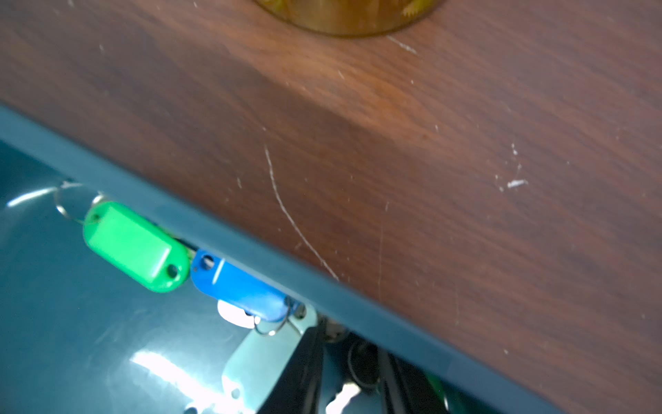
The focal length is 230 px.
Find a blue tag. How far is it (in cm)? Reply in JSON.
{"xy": [221, 281], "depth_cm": 10.3}
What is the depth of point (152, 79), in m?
0.12
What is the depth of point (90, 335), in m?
0.10
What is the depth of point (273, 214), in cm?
11.5
